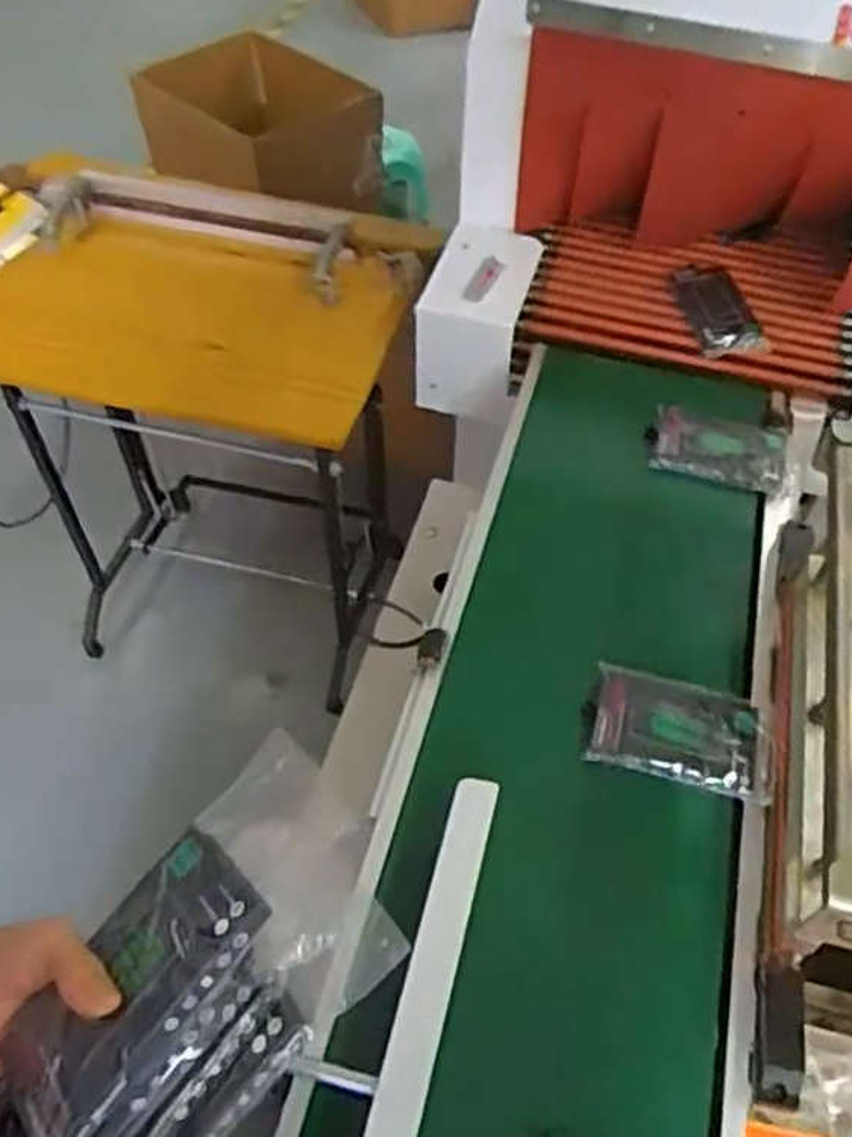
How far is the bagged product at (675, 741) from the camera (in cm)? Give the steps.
Opposite edges: (587, 708), (766, 755)
Real size ≈ 15.8 cm
Apparent size = √((766 - 587)² + (755 - 708)²) = 185 px
Focal length ≈ 900 px
Distance = focal length × real size / apparent size = 900 × 15.8 / 185 = 76.9 cm
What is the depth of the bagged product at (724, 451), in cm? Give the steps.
Opposite edges: (645, 435), (785, 466)
Real size ≈ 15.6 cm
Apparent size = √((785 - 645)² + (466 - 435)²) = 143 px
Distance = focal length × real size / apparent size = 900 × 15.6 / 143 = 98.2 cm
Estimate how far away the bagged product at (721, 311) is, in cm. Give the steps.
Opposite edges: (689, 263), (739, 353)
Real size ≈ 13.0 cm
Apparent size = √((739 - 689)² + (353 - 263)²) = 103 px
Distance = focal length × real size / apparent size = 900 × 13.0 / 103 = 113.6 cm
